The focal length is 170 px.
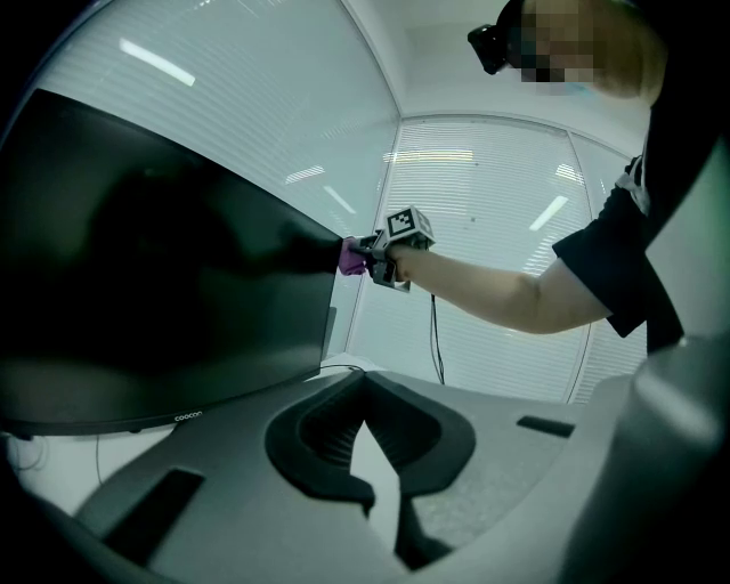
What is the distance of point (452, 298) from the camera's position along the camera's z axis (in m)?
0.27

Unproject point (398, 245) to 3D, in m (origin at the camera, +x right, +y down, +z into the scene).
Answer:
(0.065, -0.087, 0.332)

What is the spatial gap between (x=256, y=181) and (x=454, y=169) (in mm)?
968

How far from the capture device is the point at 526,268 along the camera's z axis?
24.27 inches

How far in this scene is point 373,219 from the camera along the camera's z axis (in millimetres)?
909

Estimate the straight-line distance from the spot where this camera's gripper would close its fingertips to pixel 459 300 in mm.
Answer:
212

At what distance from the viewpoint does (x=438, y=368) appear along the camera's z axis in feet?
2.42

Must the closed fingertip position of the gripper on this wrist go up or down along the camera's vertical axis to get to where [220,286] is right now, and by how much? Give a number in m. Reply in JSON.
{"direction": "up", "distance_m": 0.057}

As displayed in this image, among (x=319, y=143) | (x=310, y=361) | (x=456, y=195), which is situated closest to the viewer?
(x=310, y=361)

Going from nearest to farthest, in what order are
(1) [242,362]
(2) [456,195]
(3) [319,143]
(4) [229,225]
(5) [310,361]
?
(4) [229,225]
(1) [242,362]
(5) [310,361]
(3) [319,143]
(2) [456,195]

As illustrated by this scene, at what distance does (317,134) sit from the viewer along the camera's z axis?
45.2 cm

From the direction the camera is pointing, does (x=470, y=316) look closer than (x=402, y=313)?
Yes

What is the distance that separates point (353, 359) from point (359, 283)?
0.40m

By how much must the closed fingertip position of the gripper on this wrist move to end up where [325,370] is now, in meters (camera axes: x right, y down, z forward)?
(-0.170, 0.273, 0.538)

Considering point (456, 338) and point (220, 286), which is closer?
point (220, 286)

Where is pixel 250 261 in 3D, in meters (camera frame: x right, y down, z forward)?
(-0.175, -0.042, 0.232)

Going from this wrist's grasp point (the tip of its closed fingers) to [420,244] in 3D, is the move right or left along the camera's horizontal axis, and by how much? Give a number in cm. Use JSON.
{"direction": "right", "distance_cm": 10.2}

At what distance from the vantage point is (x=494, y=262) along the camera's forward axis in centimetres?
68.1

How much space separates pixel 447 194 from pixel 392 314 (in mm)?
695

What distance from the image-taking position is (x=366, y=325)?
0.90 meters

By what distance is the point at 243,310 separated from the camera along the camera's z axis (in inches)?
9.13

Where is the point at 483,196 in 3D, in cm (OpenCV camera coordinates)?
(59.6, -47.2, 71.5)

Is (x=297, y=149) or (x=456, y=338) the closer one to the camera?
(x=297, y=149)

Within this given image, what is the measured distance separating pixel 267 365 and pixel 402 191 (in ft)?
3.31

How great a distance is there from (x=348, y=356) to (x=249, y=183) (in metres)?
0.83

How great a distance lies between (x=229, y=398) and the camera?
8.30 inches

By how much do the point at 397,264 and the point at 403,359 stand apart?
63.8 cm
